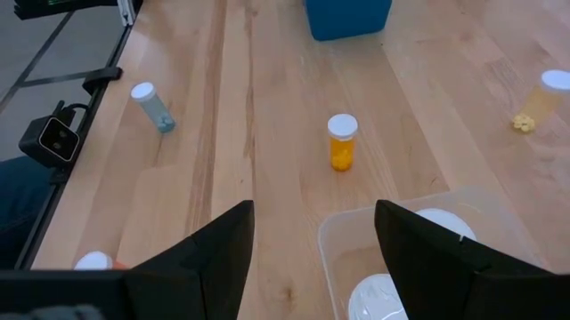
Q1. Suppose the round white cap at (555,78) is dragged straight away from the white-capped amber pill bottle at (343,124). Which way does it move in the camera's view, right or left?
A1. Right.

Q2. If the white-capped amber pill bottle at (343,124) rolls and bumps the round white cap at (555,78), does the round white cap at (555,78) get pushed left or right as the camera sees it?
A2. Right.

